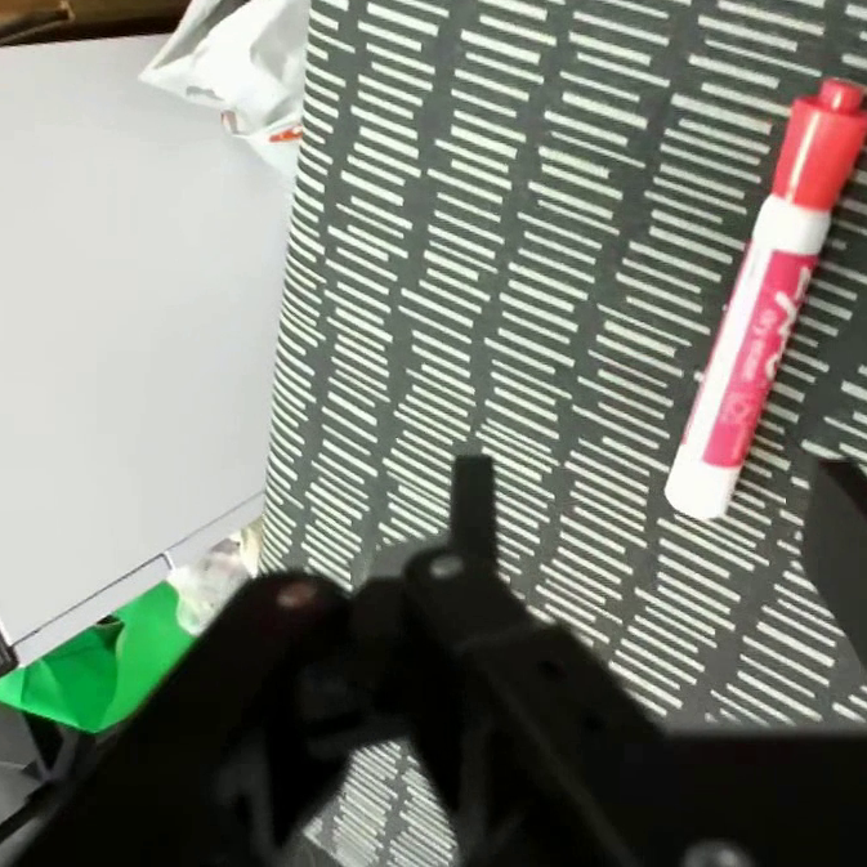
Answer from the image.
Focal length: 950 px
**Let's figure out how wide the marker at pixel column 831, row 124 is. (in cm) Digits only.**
1.7

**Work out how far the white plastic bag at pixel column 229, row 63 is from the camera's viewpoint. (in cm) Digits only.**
72.3

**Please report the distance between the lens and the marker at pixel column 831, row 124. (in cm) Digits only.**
21.7

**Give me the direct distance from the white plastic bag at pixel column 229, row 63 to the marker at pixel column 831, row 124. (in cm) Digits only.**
60.6

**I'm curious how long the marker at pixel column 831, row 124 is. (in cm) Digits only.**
12.3

